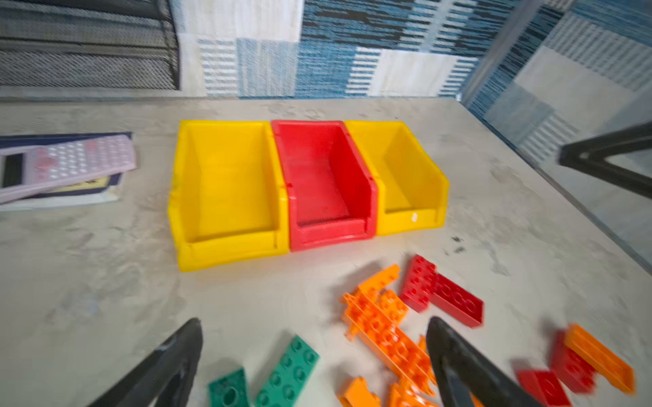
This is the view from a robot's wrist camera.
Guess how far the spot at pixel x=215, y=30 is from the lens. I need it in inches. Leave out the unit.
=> 17
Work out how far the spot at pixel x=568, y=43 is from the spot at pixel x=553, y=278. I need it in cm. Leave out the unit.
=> 51
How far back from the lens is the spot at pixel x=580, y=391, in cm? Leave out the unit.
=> 26
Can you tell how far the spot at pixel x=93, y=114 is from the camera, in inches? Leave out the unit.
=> 15
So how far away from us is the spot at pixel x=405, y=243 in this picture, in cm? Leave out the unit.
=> 35
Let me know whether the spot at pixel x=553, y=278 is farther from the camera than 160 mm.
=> Yes.
